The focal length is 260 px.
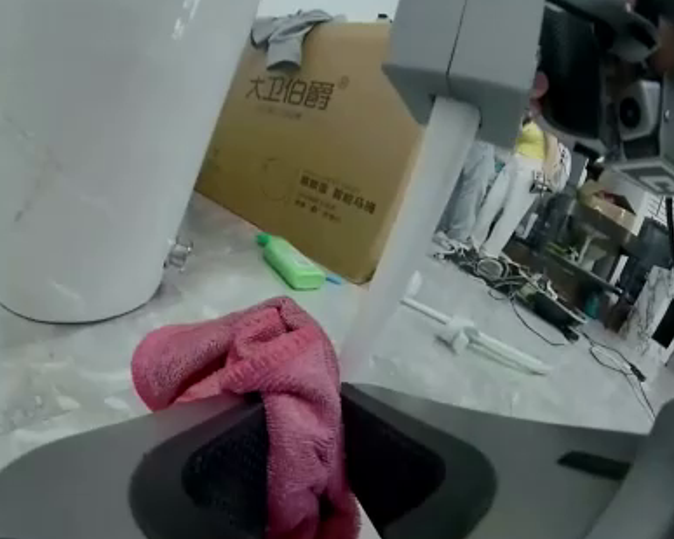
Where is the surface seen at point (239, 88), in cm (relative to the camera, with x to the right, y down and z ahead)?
(-31.3, -60.3, 72.4)

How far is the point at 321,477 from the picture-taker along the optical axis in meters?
0.083

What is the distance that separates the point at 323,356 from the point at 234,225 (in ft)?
2.312

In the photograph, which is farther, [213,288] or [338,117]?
[338,117]

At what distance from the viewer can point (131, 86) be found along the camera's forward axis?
0.140 metres

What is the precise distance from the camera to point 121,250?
21.9 centimetres

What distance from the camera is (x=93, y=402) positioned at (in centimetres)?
17.0

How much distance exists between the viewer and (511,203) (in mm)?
2100

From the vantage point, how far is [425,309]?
658 mm

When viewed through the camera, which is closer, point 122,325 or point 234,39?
point 234,39

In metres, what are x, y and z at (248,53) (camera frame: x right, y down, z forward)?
(-0.278, -0.714, 0.680)

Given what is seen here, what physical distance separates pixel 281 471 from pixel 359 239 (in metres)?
0.584

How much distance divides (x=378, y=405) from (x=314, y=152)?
0.665 meters

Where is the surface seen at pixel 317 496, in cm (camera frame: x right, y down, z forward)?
(-0.5, 8.8, 8.5)

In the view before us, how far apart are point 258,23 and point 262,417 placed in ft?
3.203

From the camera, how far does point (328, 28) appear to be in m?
0.561

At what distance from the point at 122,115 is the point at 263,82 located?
69.6cm

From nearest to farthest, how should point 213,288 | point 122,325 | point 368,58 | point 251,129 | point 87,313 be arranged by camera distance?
point 87,313 → point 122,325 → point 213,288 → point 368,58 → point 251,129

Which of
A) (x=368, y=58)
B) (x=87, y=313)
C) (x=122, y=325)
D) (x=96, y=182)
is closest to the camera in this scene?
(x=96, y=182)

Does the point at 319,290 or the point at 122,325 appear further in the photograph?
the point at 319,290

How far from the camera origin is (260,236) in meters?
0.652

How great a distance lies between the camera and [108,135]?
14.9 centimetres

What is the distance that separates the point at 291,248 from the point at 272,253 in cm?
5.4
